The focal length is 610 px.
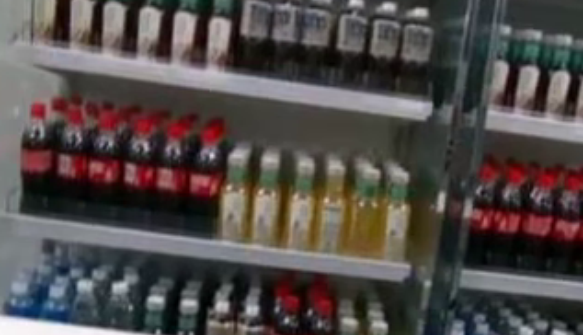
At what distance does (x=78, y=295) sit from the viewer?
4.363 feet

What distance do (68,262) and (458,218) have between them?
0.94 meters

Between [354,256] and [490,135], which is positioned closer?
[354,256]

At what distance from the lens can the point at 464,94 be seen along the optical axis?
1221 mm

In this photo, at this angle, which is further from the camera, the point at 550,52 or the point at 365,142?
the point at 365,142

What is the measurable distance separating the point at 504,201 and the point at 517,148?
0.982ft

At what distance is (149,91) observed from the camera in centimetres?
160.7

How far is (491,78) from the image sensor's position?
1224mm

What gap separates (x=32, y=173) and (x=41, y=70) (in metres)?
0.32

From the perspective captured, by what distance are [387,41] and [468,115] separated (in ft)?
0.83

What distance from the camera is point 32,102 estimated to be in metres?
1.46

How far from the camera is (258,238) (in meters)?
1.34

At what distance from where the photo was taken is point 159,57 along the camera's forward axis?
1.35 meters

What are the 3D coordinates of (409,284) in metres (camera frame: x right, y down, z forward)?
(0.263, 0.259, 1.324)

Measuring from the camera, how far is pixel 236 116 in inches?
63.82

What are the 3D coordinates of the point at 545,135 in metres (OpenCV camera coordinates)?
(0.576, -0.073, 1.342)

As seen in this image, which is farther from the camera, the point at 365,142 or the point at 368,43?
the point at 365,142

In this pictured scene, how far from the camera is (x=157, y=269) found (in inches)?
59.55

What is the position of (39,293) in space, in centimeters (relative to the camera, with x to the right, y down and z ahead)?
(-55.2, 27.8, 135.7)

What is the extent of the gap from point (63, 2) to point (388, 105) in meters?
0.73

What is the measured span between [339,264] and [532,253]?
1.497 ft
